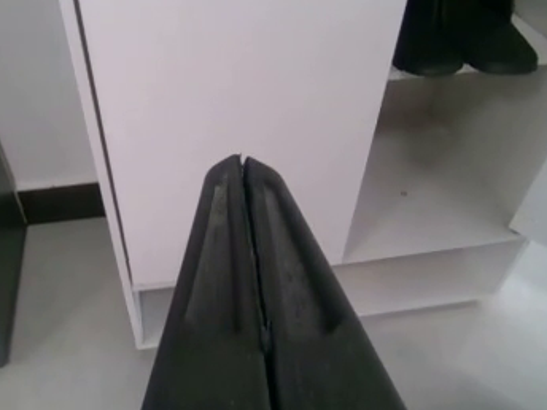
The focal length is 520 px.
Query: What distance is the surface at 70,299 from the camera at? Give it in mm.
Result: Depth: 688 mm.
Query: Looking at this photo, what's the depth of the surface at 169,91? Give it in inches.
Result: It's roughly 15.6 in from the lens.
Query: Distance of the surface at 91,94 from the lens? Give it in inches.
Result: 15.1 in.
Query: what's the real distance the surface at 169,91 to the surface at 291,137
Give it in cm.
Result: ~11.8 cm
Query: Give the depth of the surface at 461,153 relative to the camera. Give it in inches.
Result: That's 29.1 in.
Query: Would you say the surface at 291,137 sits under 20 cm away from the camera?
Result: No.
